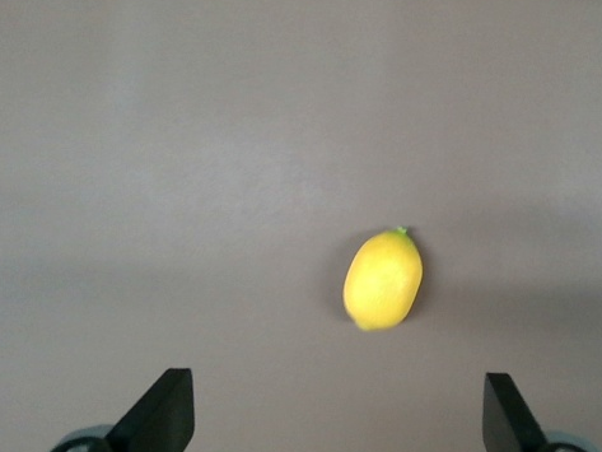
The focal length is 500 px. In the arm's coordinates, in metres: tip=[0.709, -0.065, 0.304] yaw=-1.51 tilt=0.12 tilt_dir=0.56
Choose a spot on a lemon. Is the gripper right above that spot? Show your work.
Lemon: at (385, 274)
Going straight down, the gripper lands at: (376, 289)
Gap right in the picture ≈ 0.008 m
Gap up in the picture ≈ 0.013 m
Picture right, in the arm's axes = (cos(yaw), sin(yaw)) = (cos(-1.51), sin(-1.51)) = (0.061, -0.998)
Picture up, in the arm's axes = (-sin(yaw), cos(yaw)) = (0.998, 0.061)
Move = gap right × picture right + gap up × picture up = 0.008 × (0.061, -0.998) + 0.013 × (0.998, 0.061) = (0.013, -0.007) m
New position = tip + move = (0.709, -0.065) + (0.013, -0.007) = (0.722, -0.072) m
Length of the move = √(0.013² + (-0.007)²) = 0.015 m
Lined up (within 0.02 m)? 0.015 < 0.02, so yes
